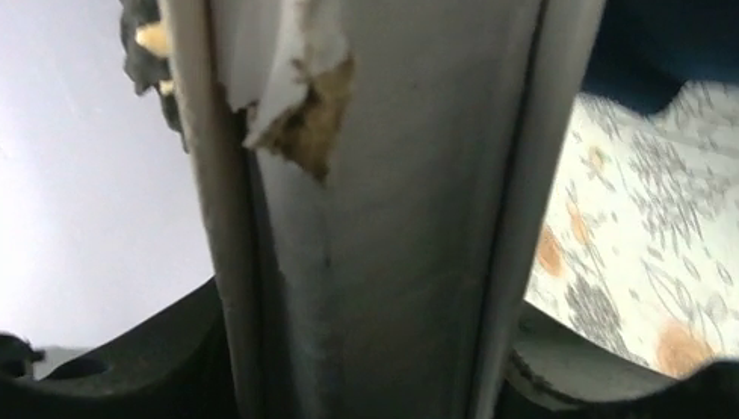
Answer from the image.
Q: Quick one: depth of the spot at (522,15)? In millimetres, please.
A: ~57 mm
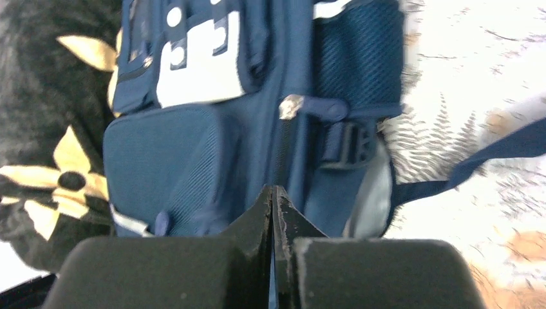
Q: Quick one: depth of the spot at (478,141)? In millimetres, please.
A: ~197 mm
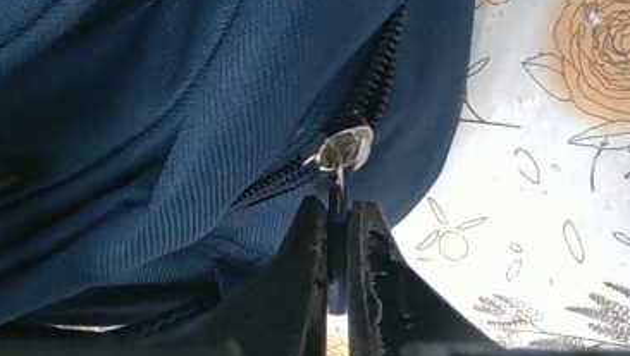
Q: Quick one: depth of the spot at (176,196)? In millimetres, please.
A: ~128 mm
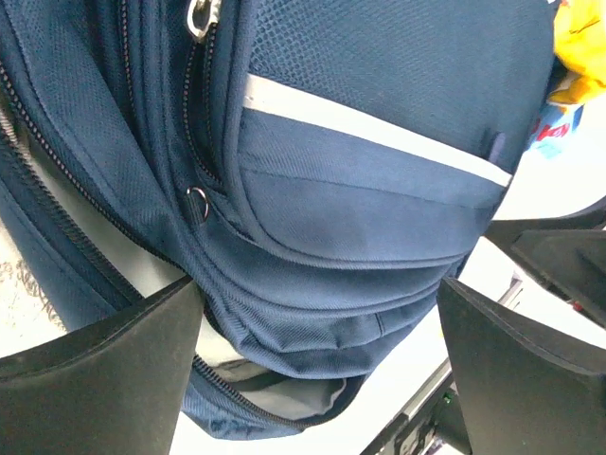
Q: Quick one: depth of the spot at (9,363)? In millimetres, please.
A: ~75 mm
